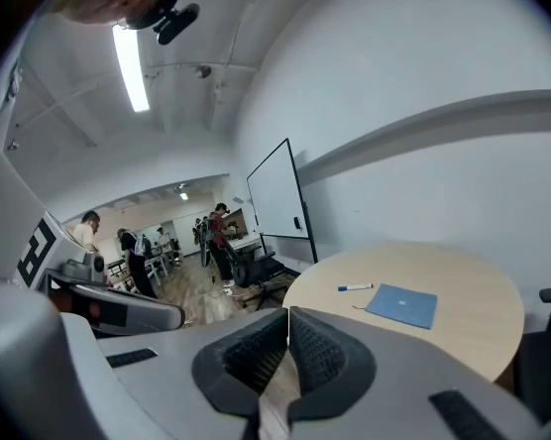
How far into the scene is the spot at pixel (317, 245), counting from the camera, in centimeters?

About 178 centimeters from the camera.

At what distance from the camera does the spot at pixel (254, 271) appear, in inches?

Approximately 66 inches.

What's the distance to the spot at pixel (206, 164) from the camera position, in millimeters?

That's 3127 millimeters.

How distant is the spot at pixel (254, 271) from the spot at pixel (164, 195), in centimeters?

The distance is about 525 centimeters.

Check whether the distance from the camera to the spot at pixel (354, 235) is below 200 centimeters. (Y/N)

Y.

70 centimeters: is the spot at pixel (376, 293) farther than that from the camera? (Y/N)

N.

